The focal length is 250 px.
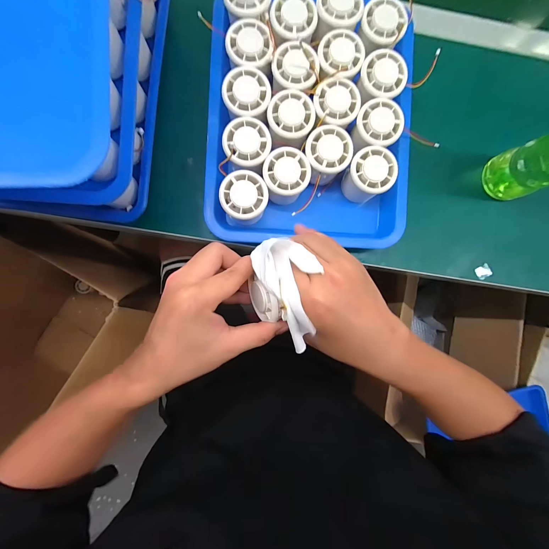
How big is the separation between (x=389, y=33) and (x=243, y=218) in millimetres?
289

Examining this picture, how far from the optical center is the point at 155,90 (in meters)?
0.32

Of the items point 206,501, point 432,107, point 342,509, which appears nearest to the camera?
point 206,501

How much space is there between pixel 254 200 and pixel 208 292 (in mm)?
147

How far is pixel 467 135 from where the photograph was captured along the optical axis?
0.38 metres

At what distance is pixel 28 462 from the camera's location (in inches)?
8.92

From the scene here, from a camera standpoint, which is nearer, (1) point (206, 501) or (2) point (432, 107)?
(1) point (206, 501)

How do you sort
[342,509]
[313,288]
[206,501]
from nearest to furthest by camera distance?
[313,288] < [206,501] < [342,509]

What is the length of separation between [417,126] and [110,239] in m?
0.70

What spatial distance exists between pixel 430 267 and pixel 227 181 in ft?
1.01

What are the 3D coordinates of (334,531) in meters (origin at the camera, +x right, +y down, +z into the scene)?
(0.068, 0.294, 0.288)

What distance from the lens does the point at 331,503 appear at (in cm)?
30.3

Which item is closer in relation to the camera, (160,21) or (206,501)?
(206,501)

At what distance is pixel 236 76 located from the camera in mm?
297

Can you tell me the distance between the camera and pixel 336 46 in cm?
30.6

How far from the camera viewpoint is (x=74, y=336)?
1.04m

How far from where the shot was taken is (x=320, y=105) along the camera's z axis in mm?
305

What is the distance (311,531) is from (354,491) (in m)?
0.07

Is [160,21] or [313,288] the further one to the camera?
[160,21]

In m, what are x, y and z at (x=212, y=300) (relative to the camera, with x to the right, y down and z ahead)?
(-0.049, 0.021, 0.199)

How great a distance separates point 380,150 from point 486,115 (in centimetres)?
18.9

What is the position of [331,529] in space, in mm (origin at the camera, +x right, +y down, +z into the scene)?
(65, 293, 290)

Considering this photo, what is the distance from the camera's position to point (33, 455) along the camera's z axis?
227 millimetres
